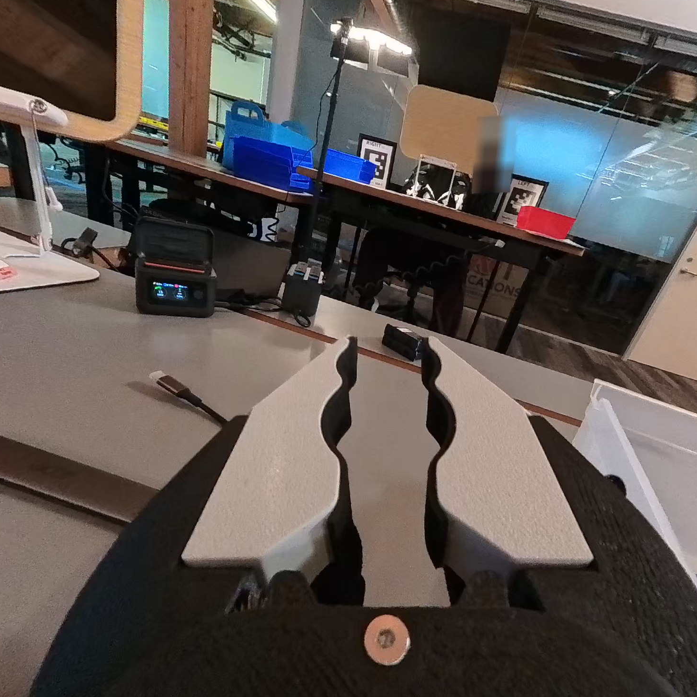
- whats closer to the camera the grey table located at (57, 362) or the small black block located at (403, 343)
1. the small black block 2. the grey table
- 2
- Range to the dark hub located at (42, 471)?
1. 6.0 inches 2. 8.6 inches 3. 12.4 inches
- 2
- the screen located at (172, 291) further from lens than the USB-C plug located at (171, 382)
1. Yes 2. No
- 1
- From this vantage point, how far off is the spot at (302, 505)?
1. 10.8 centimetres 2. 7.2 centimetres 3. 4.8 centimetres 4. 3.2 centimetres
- 2
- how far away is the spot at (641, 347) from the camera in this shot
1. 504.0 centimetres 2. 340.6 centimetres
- 2
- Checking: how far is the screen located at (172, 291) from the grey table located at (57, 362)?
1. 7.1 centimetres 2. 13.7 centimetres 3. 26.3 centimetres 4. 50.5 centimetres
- 2
